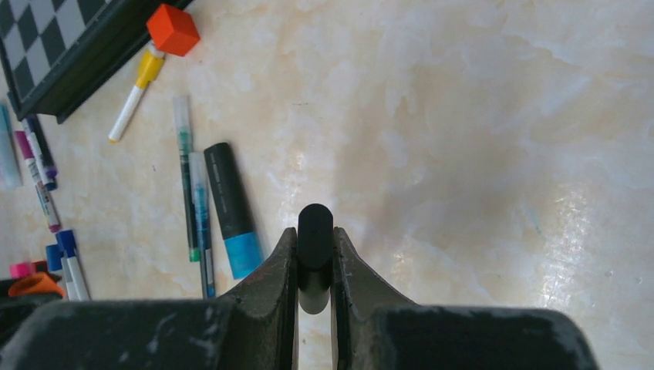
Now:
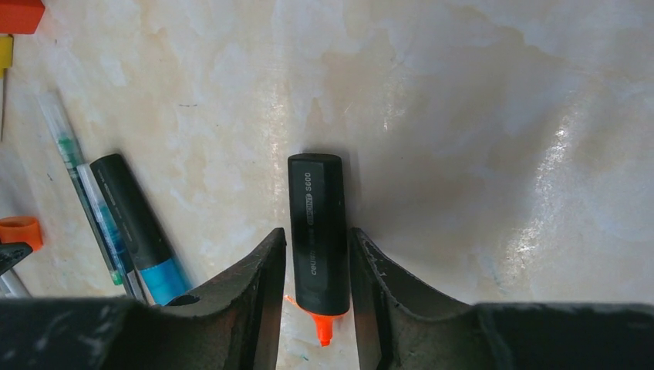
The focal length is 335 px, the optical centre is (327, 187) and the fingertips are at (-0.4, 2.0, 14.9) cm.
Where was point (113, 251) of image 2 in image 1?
[199, 228]
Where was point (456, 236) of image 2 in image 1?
[506, 194]
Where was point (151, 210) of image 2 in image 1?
[243, 191]
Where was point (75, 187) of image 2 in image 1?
[182, 171]
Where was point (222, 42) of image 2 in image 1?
[337, 59]
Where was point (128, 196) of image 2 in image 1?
[229, 176]
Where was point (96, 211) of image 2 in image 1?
[194, 191]
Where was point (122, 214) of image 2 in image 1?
[222, 190]
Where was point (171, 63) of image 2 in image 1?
[293, 74]
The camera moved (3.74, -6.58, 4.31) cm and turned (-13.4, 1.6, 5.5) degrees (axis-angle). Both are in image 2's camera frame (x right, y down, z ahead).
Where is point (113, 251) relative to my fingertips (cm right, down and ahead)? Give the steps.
In image 1: (199, 228)
Lens distortion: small
Corrected for the turn = (199, 228) rotated by (13.4, -1.6, -5.5) degrees = (190, 162)
Shift in y = 162 - 251 = -89 px
Pixels from centre = 162 - 187 = -25 px
Depth = (focal length × move down - pixels from centre × move ahead) / shift = (335 × (-6.58) - (-25) × 4.31) / (-89) = (-2204.3 - (-107.75)) / (-89) = -2096.55 / (-89) = 23.6 cm
Right of the camera ≈ -15.3 cm
Down from the camera ≈ 4.6 cm
Offset = (right, down, depth) - fingertips = (-15.3, 4.6, 23.6) - (-0.4, 2.0, 14.9) = (-14.9, 2.6, 8.7) cm
Between the fingers? no
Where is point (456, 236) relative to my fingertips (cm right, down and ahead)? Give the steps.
In image 1: (506, 194)
Lens distortion: small
Corrected for the turn = (506, 194) rotated by (13.4, -1.6, -5.5) degrees = (495, 98)
Shift in y = 98 - 236 = -138 px
Pixels from centre = 98 - 187 = -89 px
Depth = (focal length × move down - pixels from centre × move ahead) / shift = (335 × (-6.58) - (-89) × 4.31) / (-138) = (-2204.3 - (-383.59)) / (-138) = -1820.71 / (-138) = 13.2 cm
Right of the camera = (x - centre x) × depth / focal length = (456 - 327) × 13.2 / 335 = 5.1 cm
Down from the camera = (y - centre y) × depth / focal length = (236 - 187) × 13.2 / 335 = 1.9 cm
Offset = (right, down, depth) - fingertips = (5.1, 1.9, 13.2) - (-0.4, 2.0, 14.9) = (5.5, -0.1, -1.7) cm
Between the fingers? no
